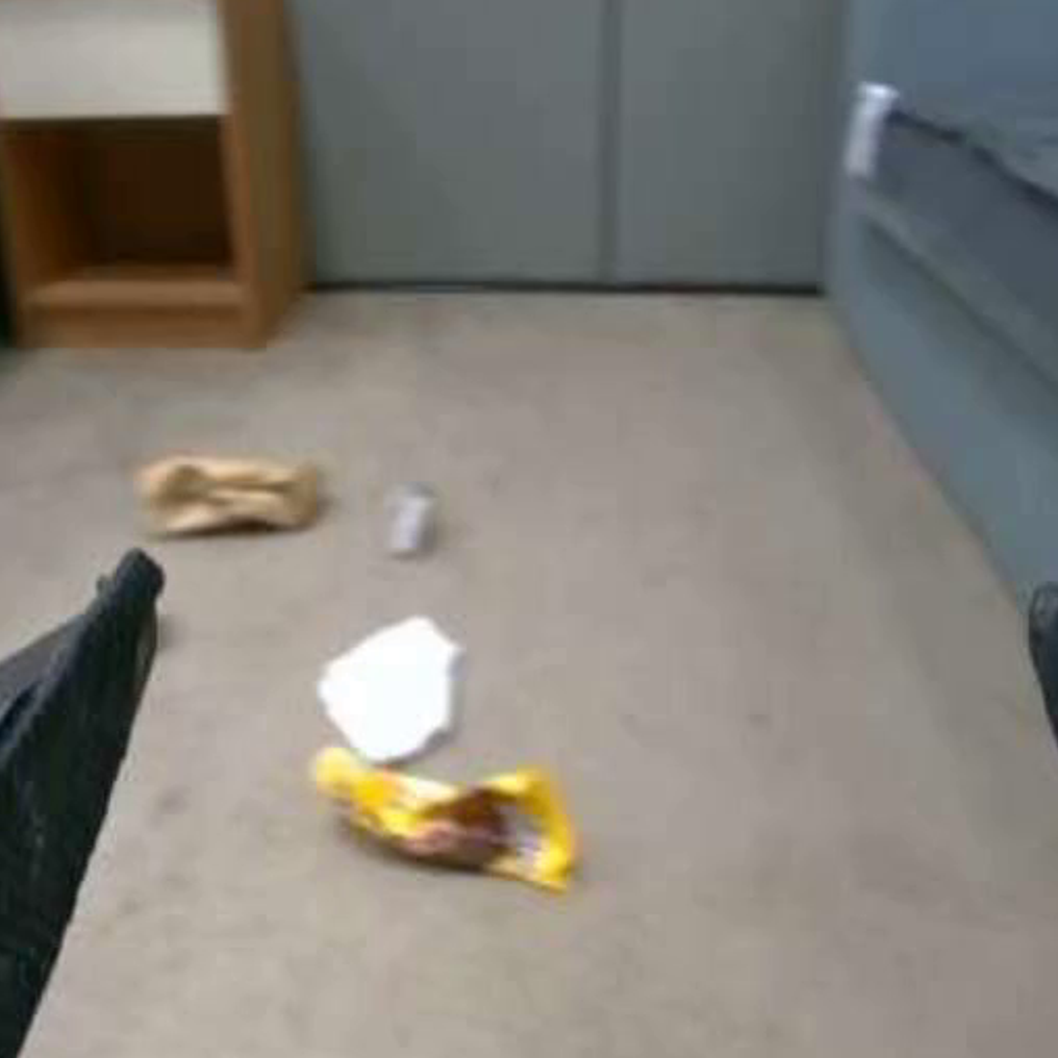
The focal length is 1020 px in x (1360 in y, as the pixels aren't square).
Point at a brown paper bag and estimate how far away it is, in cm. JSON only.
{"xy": [230, 496], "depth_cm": 108.9}
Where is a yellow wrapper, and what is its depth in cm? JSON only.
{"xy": [446, 821], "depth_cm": 70.2}
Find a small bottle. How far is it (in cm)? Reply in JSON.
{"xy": [409, 519], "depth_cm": 106.0}
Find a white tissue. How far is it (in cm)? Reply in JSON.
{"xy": [392, 686], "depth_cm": 86.0}
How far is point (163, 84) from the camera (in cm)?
142.8
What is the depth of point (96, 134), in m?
1.699
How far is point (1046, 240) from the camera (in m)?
0.814
